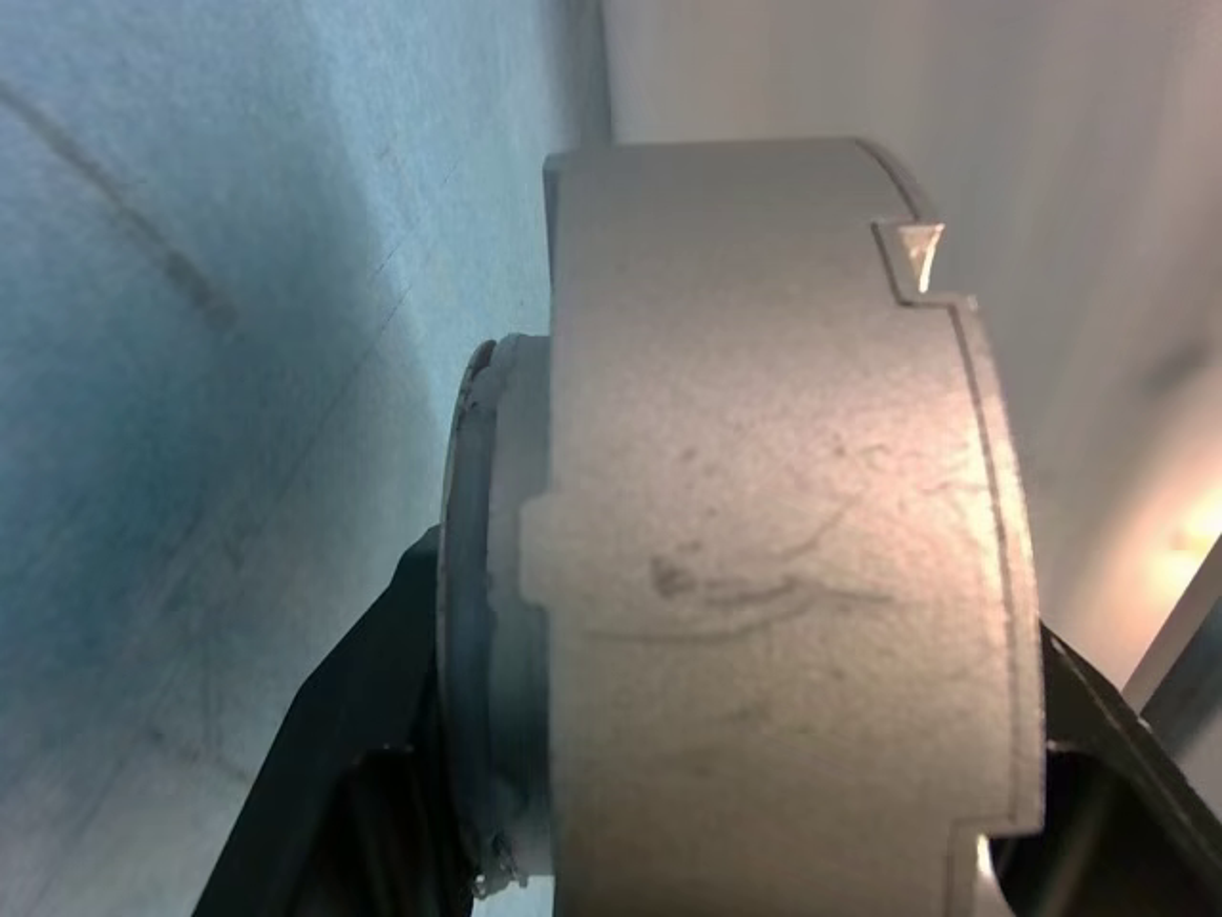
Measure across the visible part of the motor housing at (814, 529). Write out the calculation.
Physical span ≈ 4.9 cm
Opposite edges: (442, 542), (1026, 523)
Span in the image = √((1026 − 442)² + (542 − 523)²) = 584 px
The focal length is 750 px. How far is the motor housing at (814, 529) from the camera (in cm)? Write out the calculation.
Depth = focal length × physical span ÷ span in the image = 750 × 4.9 ÷ 584 = 6.3 cm
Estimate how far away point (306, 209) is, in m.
0.125
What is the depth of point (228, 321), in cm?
10.4
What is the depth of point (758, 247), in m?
0.066
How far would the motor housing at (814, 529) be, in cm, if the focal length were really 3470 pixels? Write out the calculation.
Depth = focal length × physical span ÷ span in the image = 3470 × 4.9 ÷ 584 = 29.1 cm
